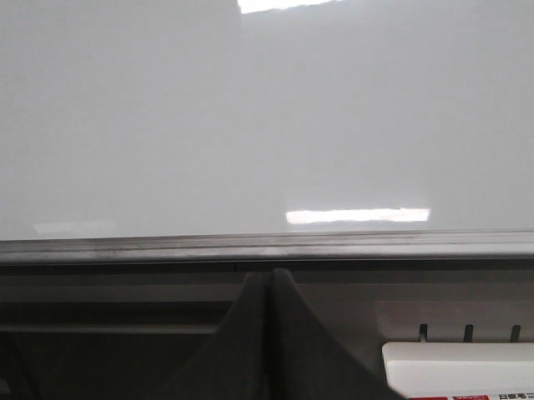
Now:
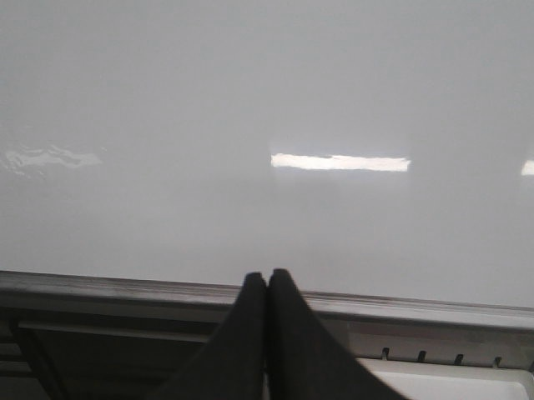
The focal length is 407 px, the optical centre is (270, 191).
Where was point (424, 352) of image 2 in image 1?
[471, 327]
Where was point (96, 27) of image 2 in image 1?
out of view
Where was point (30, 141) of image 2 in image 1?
[10, 97]
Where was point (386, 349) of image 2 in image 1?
[424, 326]
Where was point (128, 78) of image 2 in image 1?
[111, 16]
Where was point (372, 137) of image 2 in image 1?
[378, 43]
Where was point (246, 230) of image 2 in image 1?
[243, 167]
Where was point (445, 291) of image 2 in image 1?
[486, 214]
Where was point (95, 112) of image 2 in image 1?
[77, 58]
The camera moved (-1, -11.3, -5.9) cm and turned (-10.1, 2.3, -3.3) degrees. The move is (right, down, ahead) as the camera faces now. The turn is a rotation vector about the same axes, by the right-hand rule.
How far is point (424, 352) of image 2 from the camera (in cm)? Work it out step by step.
Match in image 1: (471, 327)
Lens distortion: small
With the camera's turn undone = (471, 327) rotated by (10.1, -2.3, 3.3) degrees = (437, 259)
Shift in y = 259 − 352 = -93 px
Pixels from centre = 259 − 191 = 68 px
Depth = (focal length × move down − pixels from centre × move ahead) ÷ shift = (407 × (-11.3) − 68 × (-5.9)) ÷ (-93) = (-4599.1 − (-401.2)) ÷ (-93) = -4197.9 ÷ (-93) = 45.1 cm
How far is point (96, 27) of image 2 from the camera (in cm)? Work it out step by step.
Match in image 1: out of view, so can't triangulate
Depth ≈ 37.0 cm
